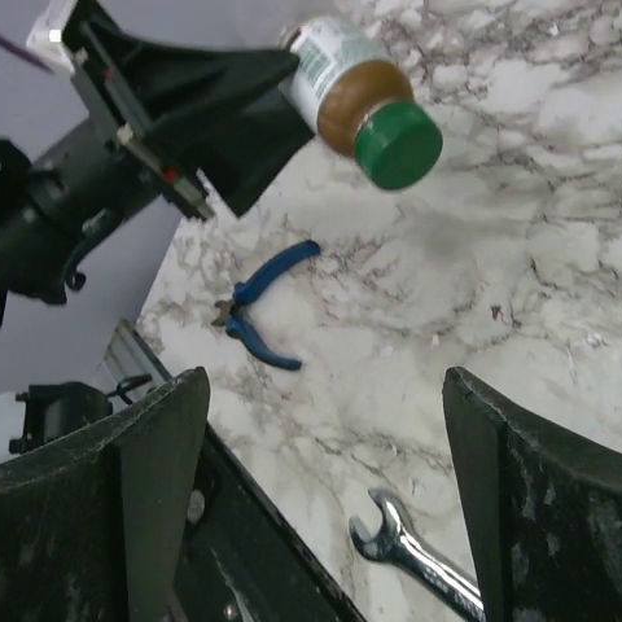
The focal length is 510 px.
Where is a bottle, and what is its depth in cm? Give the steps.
Position in the image: (349, 91)
Endpoints: (298, 110), (382, 46)
Size in pixels = sqrt((382 - 298)^2 + (110 - 46)^2) = 106 px
True size: about 5.1 cm
Distance = focal length * true size / size in pixels = 510 * 5.1 / 106 = 24.5 cm
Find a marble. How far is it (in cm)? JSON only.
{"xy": [568, 259], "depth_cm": 28.7}
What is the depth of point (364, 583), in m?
0.324
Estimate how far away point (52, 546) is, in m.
0.071
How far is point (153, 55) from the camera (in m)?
0.262
